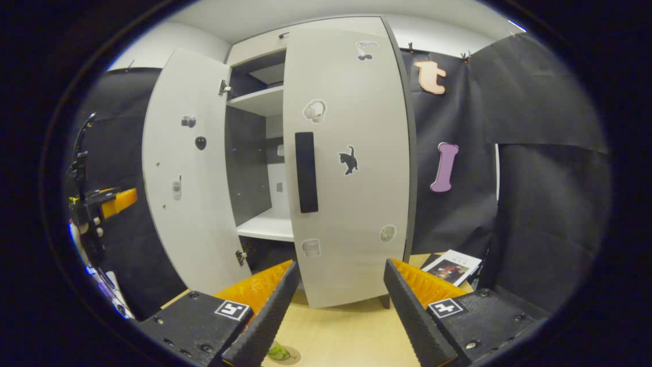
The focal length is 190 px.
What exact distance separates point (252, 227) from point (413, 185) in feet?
1.536

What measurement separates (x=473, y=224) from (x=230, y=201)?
119.2 centimetres

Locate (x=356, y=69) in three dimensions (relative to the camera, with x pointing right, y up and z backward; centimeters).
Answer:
(5.8, 26.5, -30.2)

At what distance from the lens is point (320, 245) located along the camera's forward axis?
1.144 ft

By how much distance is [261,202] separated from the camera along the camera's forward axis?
26.45 inches

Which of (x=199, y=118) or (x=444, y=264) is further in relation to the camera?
(x=444, y=264)

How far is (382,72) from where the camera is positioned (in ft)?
1.028

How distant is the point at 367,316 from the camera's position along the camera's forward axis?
46.0cm

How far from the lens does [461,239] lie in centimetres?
82.3

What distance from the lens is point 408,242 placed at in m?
0.388

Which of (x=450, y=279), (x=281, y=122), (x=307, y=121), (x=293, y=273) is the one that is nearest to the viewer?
(x=293, y=273)

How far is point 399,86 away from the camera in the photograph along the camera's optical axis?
0.326 meters

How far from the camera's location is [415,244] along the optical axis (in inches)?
36.60

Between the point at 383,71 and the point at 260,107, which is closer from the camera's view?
the point at 383,71

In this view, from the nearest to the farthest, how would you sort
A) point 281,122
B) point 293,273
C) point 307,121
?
point 293,273 → point 307,121 → point 281,122

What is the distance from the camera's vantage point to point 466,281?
1.477 ft

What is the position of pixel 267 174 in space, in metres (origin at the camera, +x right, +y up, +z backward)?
(-0.241, 0.044, -0.731)

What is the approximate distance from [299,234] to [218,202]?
0.265m

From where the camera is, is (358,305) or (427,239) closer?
(358,305)

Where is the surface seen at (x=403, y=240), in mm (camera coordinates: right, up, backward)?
(180, -149, -381)

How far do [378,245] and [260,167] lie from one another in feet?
1.717

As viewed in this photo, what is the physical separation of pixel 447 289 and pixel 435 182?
3.084 ft

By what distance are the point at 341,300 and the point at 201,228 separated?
40.6 centimetres
